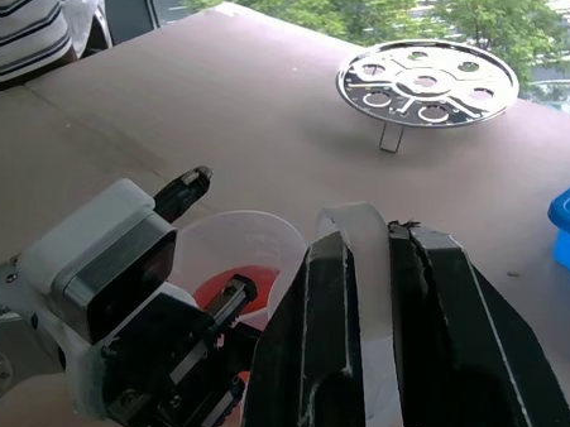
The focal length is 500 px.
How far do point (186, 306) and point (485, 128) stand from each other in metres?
0.459

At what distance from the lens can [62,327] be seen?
0.654 ft

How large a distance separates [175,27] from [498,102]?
0.561m

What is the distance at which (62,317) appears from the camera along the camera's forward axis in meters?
0.183

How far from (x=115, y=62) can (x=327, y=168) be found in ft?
1.409

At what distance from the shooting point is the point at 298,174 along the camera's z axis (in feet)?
1.717

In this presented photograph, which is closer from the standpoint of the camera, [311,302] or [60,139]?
[311,302]

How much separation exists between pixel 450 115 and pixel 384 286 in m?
0.478

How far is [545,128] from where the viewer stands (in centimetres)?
55.2

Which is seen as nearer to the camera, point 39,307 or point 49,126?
point 39,307

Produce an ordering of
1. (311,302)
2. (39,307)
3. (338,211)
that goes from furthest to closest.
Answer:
(39,307), (338,211), (311,302)

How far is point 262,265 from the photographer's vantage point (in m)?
0.332

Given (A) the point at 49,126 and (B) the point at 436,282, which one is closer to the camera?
(B) the point at 436,282

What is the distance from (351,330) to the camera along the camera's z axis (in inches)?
2.62

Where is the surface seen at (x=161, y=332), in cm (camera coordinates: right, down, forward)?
(-5.1, 4.9, 20.9)

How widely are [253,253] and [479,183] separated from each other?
272 millimetres

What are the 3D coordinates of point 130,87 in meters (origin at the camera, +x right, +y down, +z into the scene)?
(-0.213, -0.176, 0.708)

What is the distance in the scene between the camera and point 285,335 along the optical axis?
6.8 cm

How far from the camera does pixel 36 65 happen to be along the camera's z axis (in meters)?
0.788

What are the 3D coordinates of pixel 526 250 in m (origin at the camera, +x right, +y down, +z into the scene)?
(0.207, 0.031, 0.416)

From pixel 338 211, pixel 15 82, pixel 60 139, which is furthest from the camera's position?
pixel 15 82

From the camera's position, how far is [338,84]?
0.586 meters

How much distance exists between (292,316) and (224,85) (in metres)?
0.653
